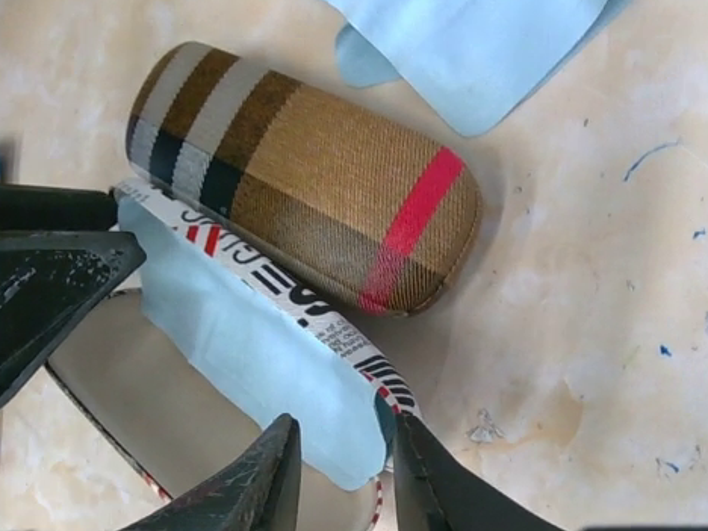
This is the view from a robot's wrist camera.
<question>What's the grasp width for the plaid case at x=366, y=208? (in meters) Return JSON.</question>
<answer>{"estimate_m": 0.057}</answer>
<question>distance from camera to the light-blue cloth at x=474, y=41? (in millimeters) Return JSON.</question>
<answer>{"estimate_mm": 200}</answer>
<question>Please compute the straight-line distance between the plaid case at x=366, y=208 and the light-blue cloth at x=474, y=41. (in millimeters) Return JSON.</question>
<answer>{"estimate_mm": 72}</answer>
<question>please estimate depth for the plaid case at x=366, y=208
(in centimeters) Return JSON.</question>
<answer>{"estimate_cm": 18.6}</answer>
